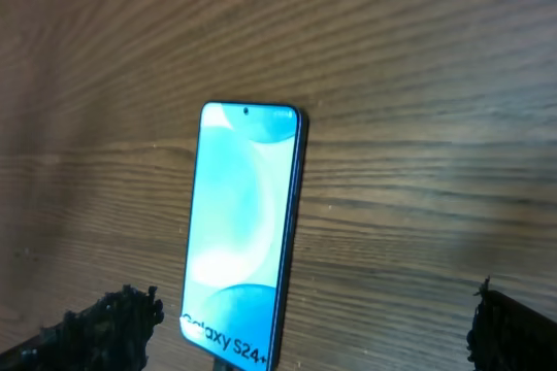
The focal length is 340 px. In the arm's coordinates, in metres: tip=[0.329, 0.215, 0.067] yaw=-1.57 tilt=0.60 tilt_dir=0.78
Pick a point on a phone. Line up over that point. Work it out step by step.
Phone: pixel (252, 133)
Where the gripper would land: (386, 252)
Offset right in the image ≈ -0.076 m
Offset up in the image ≈ 0.062 m
Image right, in the arm's axes = (cos(yaw), sin(yaw)) = (cos(-1.57), sin(-1.57)) = (0.001, -1.000)
Image up, in the arm's axes = (-sin(yaw), cos(yaw)) = (1.000, 0.001)
Move = offset right · image right + offset up · image up = -0.076 · (0.001, -1.000) + 0.062 · (1.000, 0.001) = (0.062, 0.076) m
Target = tip + move = (0.329, 0.215) + (0.062, 0.076) = (0.391, 0.291) m
Distance to move = √(0.062² + 0.076²) = 0.098 m
Lined up before the move (within 0.02 m)? 0.098 ≥ 0.02, so no
